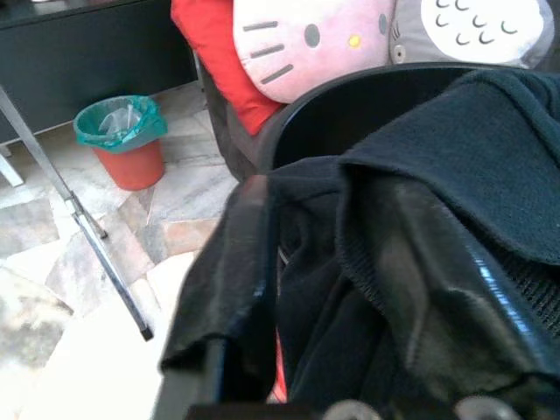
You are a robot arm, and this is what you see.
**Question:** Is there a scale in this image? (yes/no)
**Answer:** No

